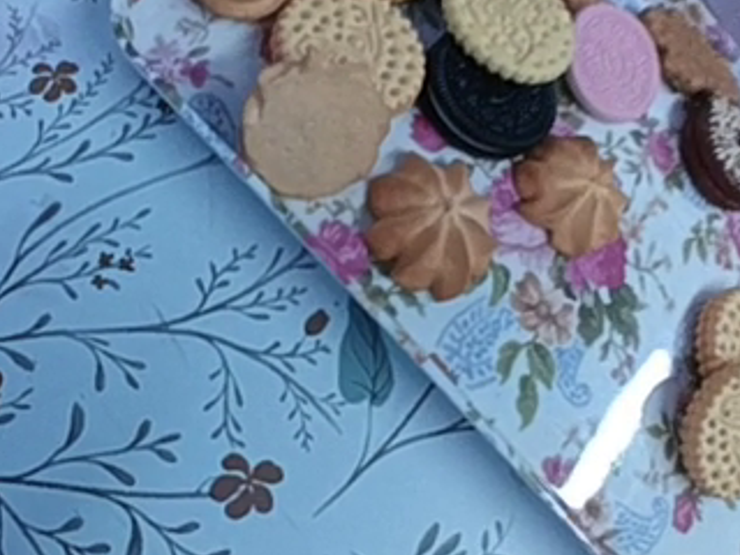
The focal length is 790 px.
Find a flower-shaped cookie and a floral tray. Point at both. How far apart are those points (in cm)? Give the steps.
Flower-shaped cookie: pixel (431, 239), depth ≈ 21.7 cm
Floral tray: pixel (565, 354), depth ≈ 23.7 cm
Gap across the image ≈ 5.8 cm
Depth gap = 23.7 − 21.7 = 2.0 cm
Straight-line distance = √(gap across the image² + depth gap²) = √(5.8² + 2.0²) = 6.1 cm
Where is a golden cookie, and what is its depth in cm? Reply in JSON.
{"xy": [338, 24], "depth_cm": 22.4}
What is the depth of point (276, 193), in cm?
20.8
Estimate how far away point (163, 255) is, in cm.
21.2
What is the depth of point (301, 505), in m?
0.209
